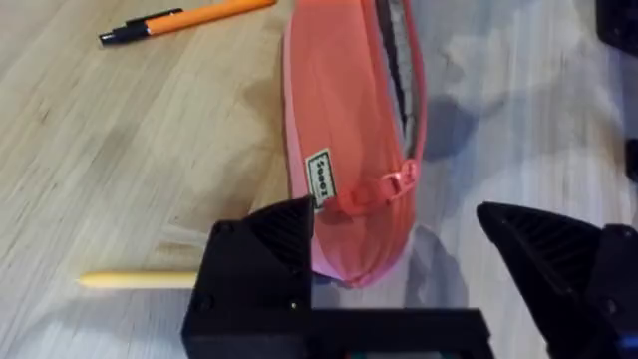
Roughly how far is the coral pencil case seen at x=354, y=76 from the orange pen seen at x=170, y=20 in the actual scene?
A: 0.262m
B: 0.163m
B

